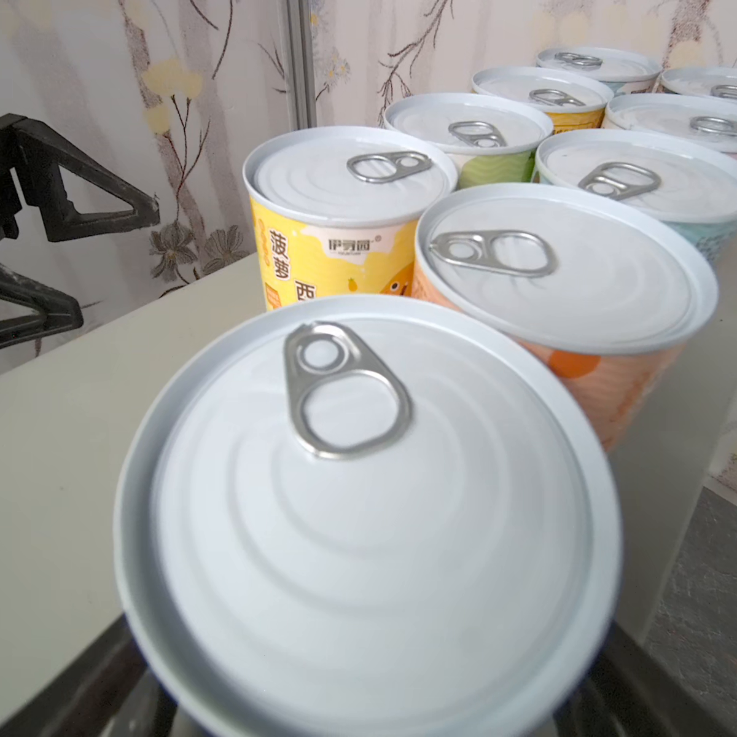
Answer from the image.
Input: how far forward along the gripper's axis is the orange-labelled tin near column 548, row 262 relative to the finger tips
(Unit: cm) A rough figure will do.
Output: 5
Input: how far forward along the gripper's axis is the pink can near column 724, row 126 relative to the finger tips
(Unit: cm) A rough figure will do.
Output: 15
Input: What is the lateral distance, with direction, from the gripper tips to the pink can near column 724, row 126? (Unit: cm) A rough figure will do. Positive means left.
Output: -17
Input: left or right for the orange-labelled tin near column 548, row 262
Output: right
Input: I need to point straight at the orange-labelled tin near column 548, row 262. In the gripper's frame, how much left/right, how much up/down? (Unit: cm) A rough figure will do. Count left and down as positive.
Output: -5, -6
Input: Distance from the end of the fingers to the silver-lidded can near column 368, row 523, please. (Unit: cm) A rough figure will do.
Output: 4
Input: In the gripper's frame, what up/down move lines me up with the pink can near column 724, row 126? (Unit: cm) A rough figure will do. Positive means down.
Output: -9
